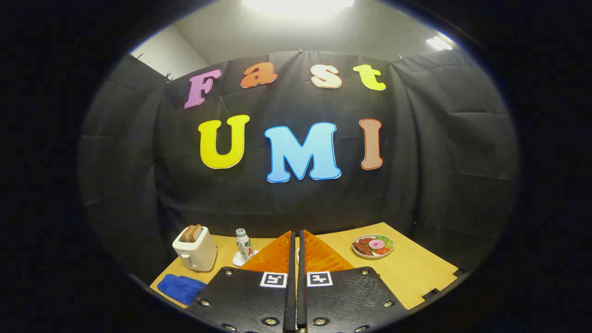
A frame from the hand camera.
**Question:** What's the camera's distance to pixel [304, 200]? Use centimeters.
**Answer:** Roughly 76.1 centimeters from the viewpoint.

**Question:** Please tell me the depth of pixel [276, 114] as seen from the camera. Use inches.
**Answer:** The depth is 29.0 inches.

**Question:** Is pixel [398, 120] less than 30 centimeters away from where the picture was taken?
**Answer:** No.

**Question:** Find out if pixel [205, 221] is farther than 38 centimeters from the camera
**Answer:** Yes.

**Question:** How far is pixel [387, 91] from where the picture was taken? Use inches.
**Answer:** Looks like 31.2 inches.

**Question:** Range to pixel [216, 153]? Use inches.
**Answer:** 28.2 inches.

